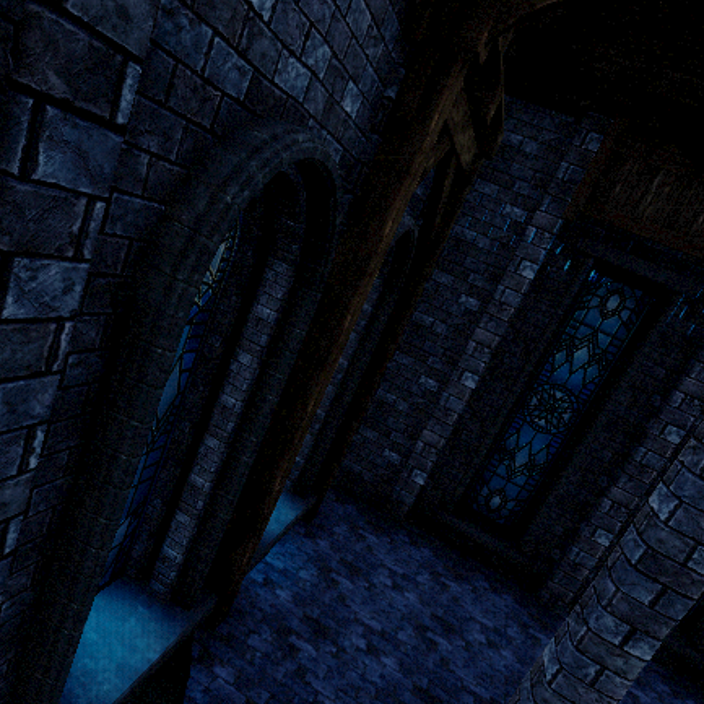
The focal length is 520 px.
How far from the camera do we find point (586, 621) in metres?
4.07

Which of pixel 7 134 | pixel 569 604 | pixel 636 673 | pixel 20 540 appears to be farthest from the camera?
pixel 569 604

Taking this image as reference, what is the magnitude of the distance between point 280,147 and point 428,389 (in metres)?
6.86

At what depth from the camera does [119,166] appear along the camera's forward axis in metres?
2.05

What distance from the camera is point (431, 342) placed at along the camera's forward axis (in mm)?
8979

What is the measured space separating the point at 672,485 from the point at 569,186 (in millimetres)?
5500

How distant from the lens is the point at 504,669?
6.80m

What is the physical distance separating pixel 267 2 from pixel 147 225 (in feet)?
3.76

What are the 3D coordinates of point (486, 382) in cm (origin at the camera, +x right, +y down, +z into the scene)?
(227, 57, 899)

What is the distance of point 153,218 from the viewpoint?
2353 millimetres

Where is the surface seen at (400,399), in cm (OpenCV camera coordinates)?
(84, 87, 921)

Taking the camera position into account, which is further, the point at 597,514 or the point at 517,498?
the point at 517,498

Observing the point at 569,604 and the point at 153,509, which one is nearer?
the point at 153,509

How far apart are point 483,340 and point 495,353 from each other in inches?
15.9

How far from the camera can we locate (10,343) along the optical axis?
182 centimetres

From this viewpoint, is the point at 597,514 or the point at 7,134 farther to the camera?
the point at 597,514

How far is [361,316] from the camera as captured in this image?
22.6 ft

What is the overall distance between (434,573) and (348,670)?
120 inches

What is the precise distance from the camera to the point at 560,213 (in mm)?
8234

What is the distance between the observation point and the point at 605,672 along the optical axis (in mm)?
3964

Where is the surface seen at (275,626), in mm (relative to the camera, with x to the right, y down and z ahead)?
(-892, 3206, 5755)

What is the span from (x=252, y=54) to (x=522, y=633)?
8314mm

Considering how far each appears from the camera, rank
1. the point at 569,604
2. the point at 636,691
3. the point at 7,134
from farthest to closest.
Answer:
the point at 569,604, the point at 636,691, the point at 7,134
